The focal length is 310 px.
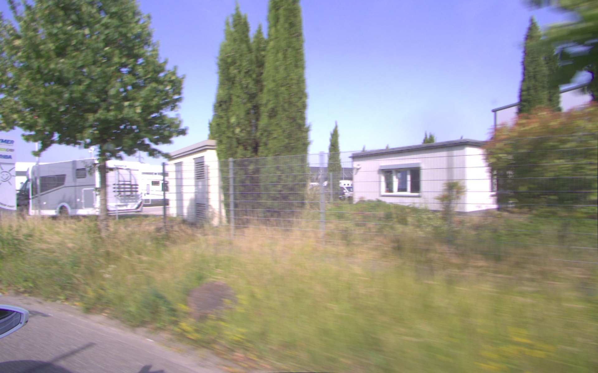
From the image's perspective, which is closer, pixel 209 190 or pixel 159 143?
pixel 159 143

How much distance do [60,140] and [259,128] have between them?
4.39 m

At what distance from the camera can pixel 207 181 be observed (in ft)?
31.6

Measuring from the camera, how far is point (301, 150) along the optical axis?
26.6ft

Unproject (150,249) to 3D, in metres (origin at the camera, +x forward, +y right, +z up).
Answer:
(5.90, -2.86, -1.07)

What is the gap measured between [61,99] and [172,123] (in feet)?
5.07

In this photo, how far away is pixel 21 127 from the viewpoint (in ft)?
15.3

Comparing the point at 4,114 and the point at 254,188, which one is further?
the point at 254,188

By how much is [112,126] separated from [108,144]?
1.80 feet

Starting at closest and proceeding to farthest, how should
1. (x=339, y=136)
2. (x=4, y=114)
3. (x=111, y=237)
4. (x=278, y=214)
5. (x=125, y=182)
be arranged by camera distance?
1. (x=4, y=114)
2. (x=111, y=237)
3. (x=278, y=214)
4. (x=125, y=182)
5. (x=339, y=136)

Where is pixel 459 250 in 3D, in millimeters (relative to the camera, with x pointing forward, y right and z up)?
(5654, 2959, -1034)

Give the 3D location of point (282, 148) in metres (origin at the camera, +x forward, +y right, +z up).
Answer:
(7.87, -0.44, 1.09)

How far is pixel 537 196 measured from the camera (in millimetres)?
5205

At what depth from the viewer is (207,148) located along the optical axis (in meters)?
9.72

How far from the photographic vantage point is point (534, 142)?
16.1ft

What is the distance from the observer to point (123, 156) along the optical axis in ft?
18.2

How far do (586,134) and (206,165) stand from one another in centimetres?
904

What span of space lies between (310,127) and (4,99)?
6.13 m

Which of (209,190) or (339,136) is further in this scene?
(339,136)

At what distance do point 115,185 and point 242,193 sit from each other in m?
9.27

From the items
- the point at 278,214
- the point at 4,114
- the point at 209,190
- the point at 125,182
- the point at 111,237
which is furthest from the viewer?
the point at 125,182

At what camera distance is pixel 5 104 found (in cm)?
473

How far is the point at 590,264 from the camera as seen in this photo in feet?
14.6
